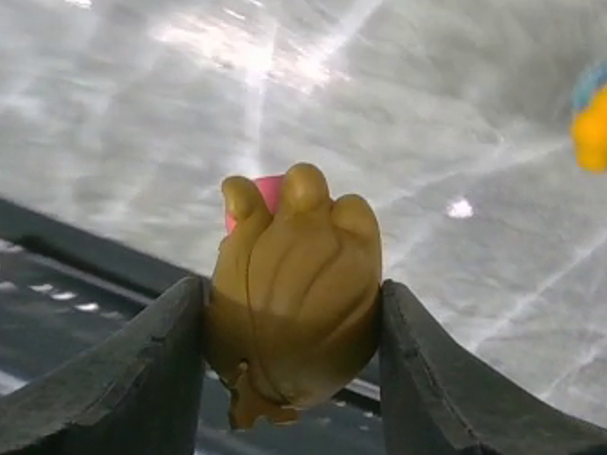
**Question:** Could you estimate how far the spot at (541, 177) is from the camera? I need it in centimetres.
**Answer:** It's roughly 26.7 centimetres from the lens.

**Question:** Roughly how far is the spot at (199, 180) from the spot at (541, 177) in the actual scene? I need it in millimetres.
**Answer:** 140 millimetres

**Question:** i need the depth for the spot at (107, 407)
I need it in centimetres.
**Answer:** 8.3 centimetres.

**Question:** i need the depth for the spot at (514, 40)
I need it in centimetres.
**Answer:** Depth: 25.0 centimetres.

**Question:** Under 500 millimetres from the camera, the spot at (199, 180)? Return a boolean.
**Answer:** true

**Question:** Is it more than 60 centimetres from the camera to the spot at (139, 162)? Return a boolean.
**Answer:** false

